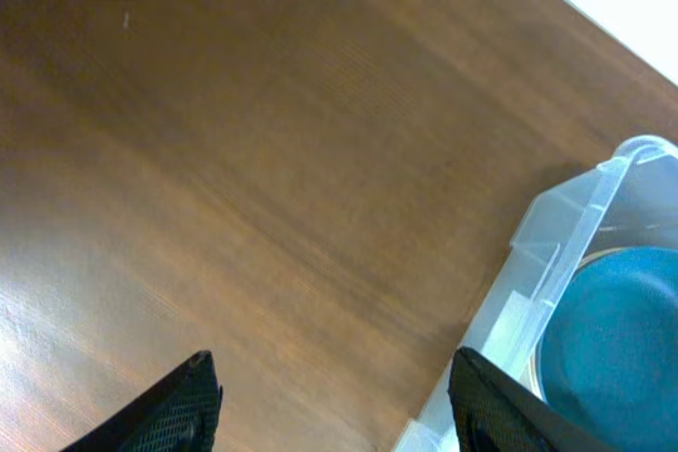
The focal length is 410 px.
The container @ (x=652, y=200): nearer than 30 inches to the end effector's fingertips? yes
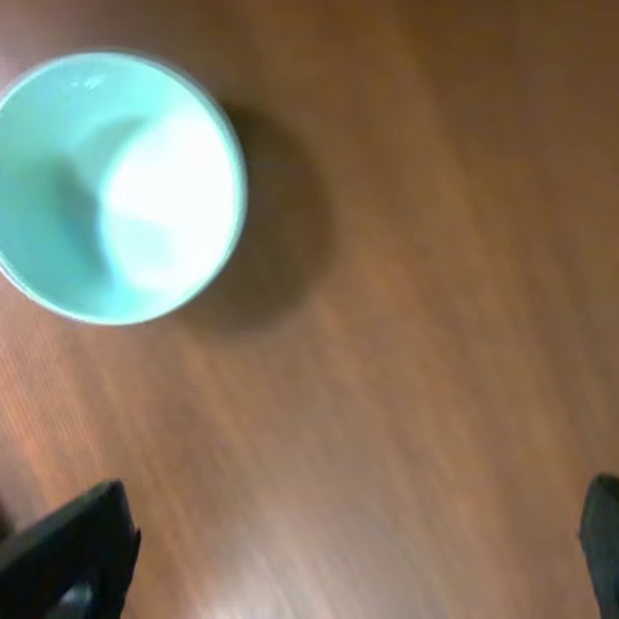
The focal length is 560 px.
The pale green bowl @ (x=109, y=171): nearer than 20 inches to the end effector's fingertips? yes
